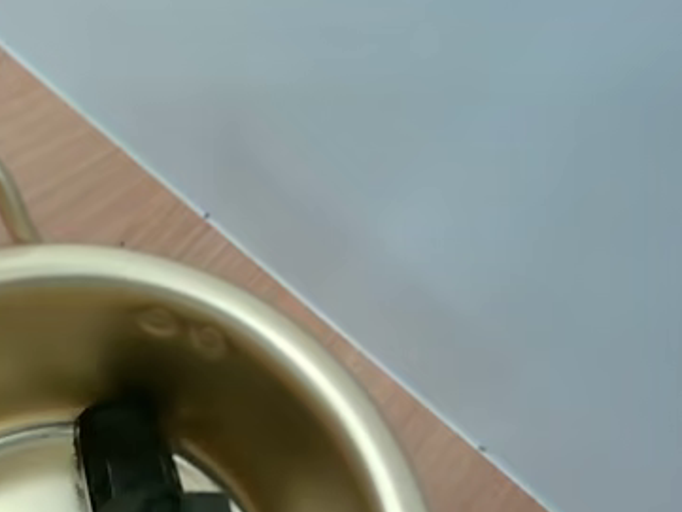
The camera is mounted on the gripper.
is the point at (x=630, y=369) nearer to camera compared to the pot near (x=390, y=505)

no

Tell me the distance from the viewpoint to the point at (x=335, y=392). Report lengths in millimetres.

Looks like 173 millimetres.

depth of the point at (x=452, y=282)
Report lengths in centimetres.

24 centimetres, roughly.

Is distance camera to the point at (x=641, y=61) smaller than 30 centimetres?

yes

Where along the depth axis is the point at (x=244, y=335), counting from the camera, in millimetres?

Somewhere near 175 millimetres.

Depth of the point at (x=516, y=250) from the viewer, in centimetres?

About 22 centimetres.

